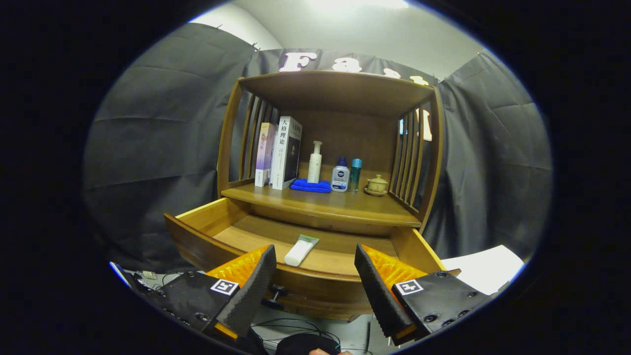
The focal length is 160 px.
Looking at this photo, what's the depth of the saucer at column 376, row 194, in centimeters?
approximately 56.5 centimeters
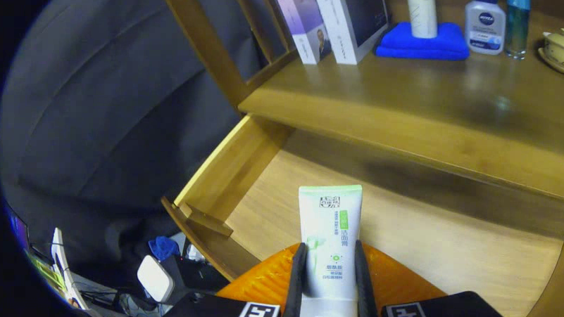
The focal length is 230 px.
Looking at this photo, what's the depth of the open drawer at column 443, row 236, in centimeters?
approximately 20.6 centimeters
